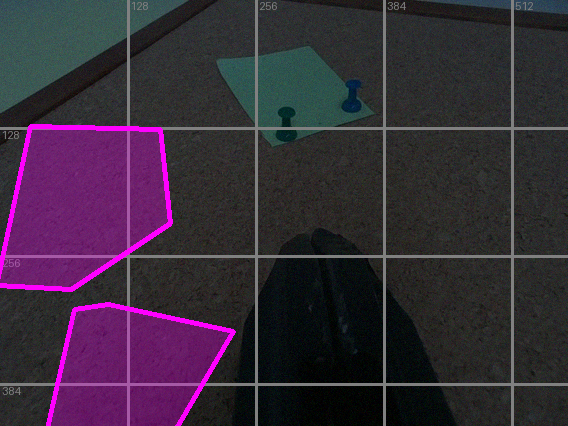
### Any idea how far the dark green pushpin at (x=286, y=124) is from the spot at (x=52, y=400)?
Going straight from the dark green pushpin at (x=286, y=124) to the spot at (x=52, y=400) covers 11.5 centimetres.

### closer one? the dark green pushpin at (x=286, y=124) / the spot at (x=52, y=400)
Comparing how far the dark green pushpin at (x=286, y=124) and the spot at (x=52, y=400) are from the camera, the nearer is the spot at (x=52, y=400).

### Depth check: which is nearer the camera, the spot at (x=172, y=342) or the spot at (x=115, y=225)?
For the spot at (x=172, y=342) versus the spot at (x=115, y=225), closer to the camera is the spot at (x=172, y=342).

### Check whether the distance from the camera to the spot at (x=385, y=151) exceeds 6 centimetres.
yes

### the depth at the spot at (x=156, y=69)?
The estimated depth of the spot at (x=156, y=69) from the camera is 18.9 centimetres.

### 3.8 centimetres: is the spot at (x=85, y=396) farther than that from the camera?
yes

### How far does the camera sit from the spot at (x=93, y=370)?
Relative to the camera, the spot at (x=93, y=370) sits at a depth of 8.9 centimetres.

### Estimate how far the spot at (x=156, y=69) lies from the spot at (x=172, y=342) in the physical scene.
The distance separating the spot at (x=172, y=342) and the spot at (x=156, y=69) is roughly 15.6 centimetres.

